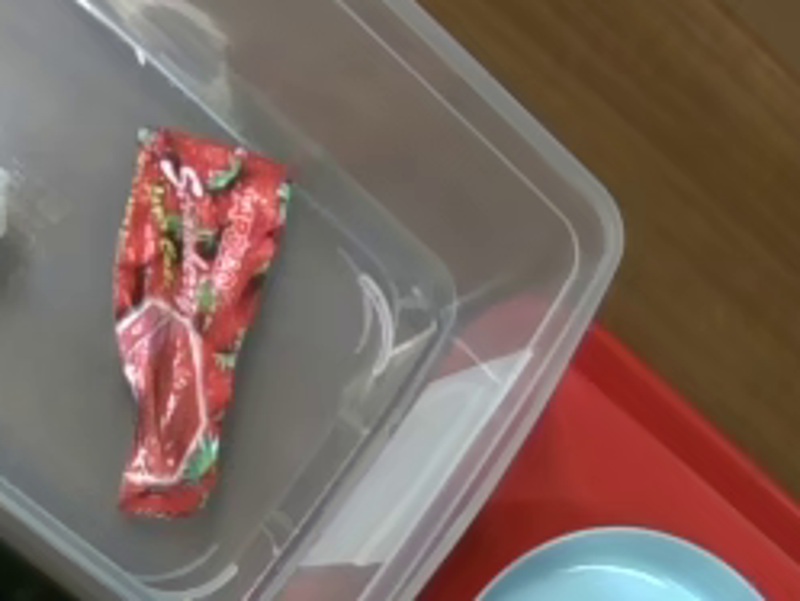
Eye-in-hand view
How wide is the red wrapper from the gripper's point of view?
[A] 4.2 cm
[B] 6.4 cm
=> A
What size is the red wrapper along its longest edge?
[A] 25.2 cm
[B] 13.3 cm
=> B
